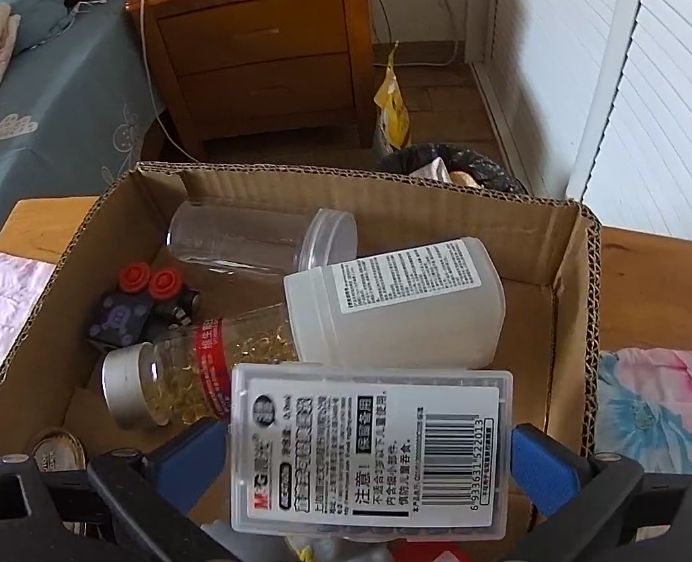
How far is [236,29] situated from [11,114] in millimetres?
462

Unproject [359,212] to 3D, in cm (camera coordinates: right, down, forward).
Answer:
(0.7, -3.4, 24.9)

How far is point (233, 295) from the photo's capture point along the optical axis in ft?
0.908

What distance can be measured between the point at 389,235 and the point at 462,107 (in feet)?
3.726

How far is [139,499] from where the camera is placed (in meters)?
0.069

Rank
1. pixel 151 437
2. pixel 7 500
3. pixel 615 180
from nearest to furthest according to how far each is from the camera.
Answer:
1. pixel 7 500
2. pixel 151 437
3. pixel 615 180

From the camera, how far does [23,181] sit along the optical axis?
60.8 cm

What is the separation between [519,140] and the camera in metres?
1.100

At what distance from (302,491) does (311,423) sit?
19mm

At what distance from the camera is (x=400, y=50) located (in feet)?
4.430

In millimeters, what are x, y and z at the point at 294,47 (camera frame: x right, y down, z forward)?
(-109, -477, 943)

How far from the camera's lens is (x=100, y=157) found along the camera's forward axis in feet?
2.655

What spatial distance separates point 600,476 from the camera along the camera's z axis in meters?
0.076

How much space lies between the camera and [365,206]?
24.6 centimetres

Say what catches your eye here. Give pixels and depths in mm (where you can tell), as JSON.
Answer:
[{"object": "pill bottle", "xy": [198, 369], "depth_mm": 203}, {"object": "white jar", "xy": [393, 308], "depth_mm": 187}, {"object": "clear cup", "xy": [245, 241]}, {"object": "clear plastic case", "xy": [369, 449]}, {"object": "black bag", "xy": [454, 173]}]

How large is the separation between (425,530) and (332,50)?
0.992 meters

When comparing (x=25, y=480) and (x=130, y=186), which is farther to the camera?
(x=130, y=186)

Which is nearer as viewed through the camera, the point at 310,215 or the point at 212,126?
the point at 310,215
